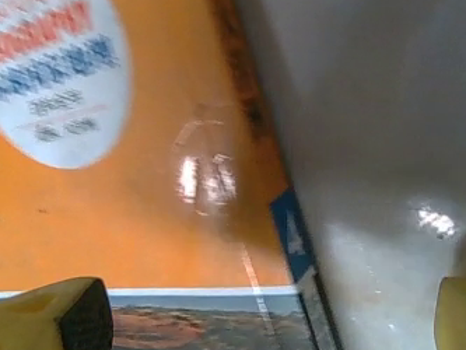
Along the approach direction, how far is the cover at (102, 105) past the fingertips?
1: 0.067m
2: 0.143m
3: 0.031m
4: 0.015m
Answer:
3: 0.031m
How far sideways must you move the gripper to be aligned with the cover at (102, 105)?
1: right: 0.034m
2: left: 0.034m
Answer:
2: left: 0.034m
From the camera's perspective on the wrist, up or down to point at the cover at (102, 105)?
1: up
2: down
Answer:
1: up
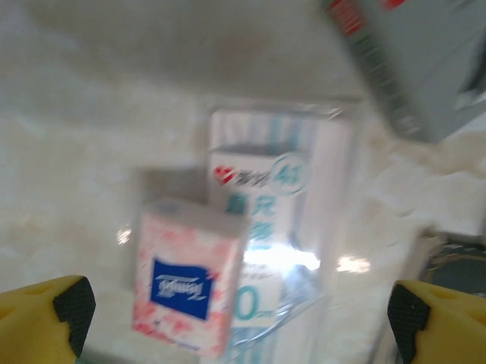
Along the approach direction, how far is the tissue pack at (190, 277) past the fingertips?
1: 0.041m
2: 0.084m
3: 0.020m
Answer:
1: 0.041m
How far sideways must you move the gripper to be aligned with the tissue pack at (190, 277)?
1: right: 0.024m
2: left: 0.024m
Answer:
2: left: 0.024m
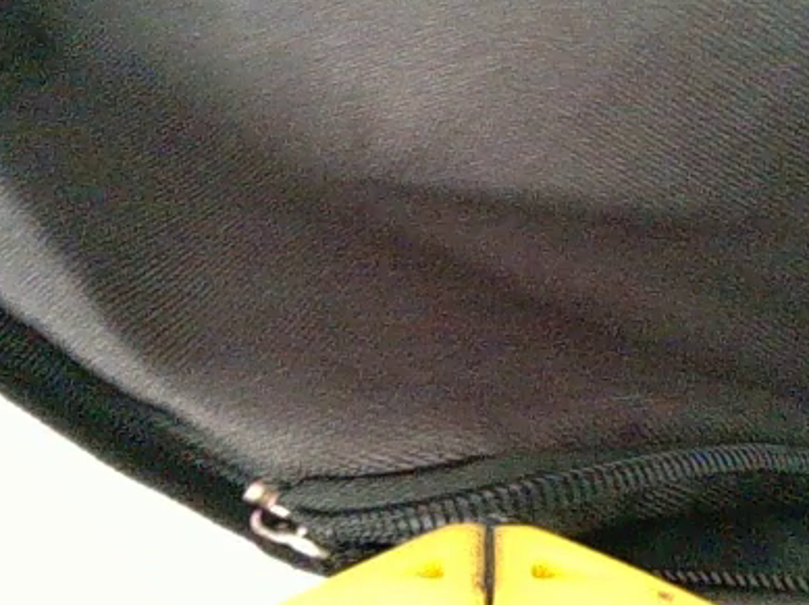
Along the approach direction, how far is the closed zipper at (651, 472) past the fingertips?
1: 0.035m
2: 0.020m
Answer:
1: 0.035m
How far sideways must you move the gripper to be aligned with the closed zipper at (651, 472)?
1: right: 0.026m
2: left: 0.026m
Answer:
1: right: 0.026m
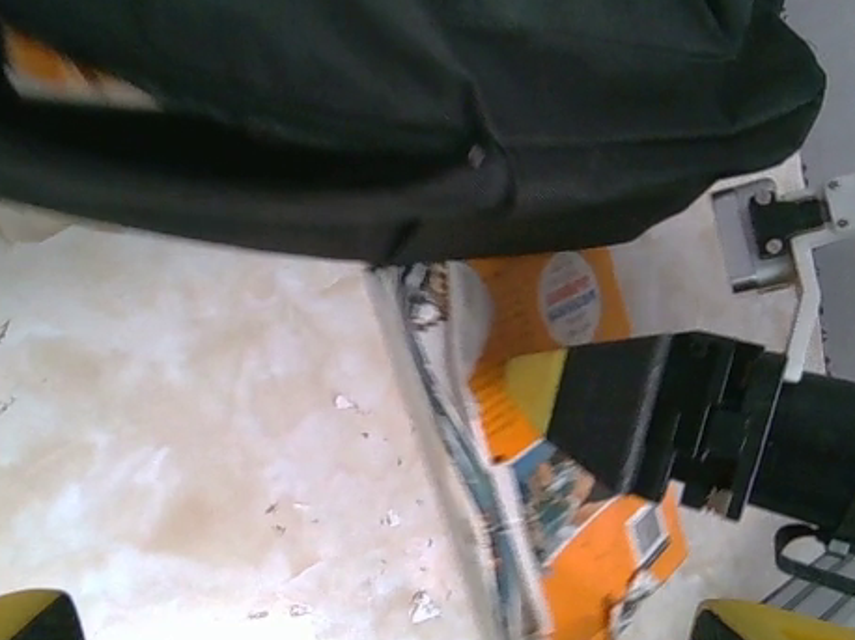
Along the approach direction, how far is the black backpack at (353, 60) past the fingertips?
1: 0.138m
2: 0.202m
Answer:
1: 0.138m
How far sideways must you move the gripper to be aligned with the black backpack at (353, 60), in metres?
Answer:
Left: 0.008m.
